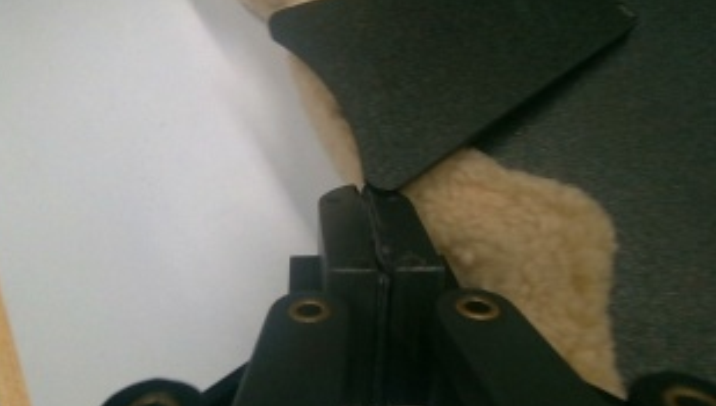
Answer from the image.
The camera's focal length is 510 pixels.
Work out how far pixel (140, 158) is from the camera's viewpoint. Answer in cm. Return JSON.
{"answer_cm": 14.4}

Guess how far pixel (434, 15) is from the lens. Answer in cm. Return JSON.
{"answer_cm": 9.6}

Compare the depth of pixel (151, 325) and pixel (404, 29). Which is farther? Return JSON.
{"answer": "pixel (151, 325)"}

dist pixel (404, 29) to pixel (140, 158), in cm? Return JSON.
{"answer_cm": 9.0}

Tell me how far into the scene pixel (673, 156) sits, measured from the camera. Answer in cm. Return JSON.
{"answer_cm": 9.4}

What distance separates pixel (130, 165) from the camera, in cm? Return JSON.
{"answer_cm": 14.3}

Estimate how far from the lens pixel (304, 114) is. Answer in cm. Return JSON.
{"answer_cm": 14.3}

